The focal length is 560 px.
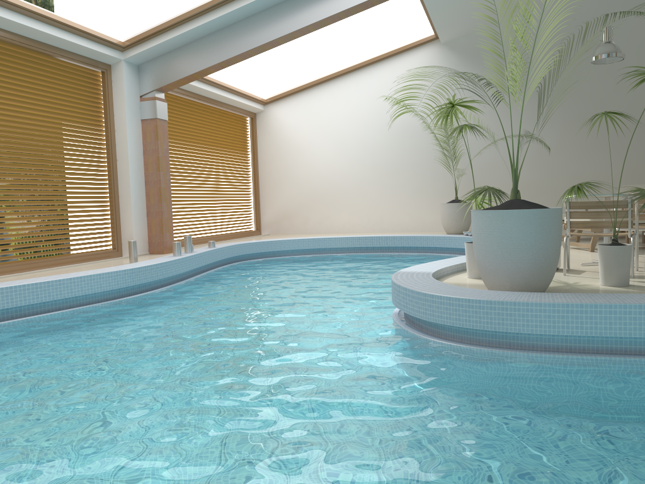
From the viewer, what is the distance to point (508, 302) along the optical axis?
3561 mm

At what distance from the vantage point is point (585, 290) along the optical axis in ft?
14.0

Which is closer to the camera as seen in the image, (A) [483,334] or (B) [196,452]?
(B) [196,452]

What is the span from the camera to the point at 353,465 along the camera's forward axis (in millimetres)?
2125

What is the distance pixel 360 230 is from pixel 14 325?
900cm

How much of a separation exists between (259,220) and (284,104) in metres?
2.89

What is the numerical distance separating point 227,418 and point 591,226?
390cm

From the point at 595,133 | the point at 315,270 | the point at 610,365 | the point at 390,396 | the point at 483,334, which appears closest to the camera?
the point at 390,396

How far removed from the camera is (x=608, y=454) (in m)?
2.14

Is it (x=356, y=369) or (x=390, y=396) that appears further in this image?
(x=356, y=369)

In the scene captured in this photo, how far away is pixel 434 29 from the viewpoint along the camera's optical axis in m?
11.7

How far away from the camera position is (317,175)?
13405 millimetres

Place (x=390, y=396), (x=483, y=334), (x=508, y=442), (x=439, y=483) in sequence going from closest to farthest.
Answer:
(x=439, y=483), (x=508, y=442), (x=390, y=396), (x=483, y=334)

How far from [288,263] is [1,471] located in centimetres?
739

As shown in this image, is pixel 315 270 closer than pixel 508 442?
No

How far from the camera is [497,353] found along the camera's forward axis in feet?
11.7

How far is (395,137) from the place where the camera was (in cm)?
1276

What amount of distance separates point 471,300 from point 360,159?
31.6 ft

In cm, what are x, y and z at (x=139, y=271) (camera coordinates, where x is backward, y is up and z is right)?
(-652, -35, -214)

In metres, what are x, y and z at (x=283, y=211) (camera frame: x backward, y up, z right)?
(-13.75, 0.75, -0.95)

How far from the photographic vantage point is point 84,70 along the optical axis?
8.55 m

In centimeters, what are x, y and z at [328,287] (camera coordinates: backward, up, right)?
(-665, -54, 7)

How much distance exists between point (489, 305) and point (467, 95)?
9537 mm
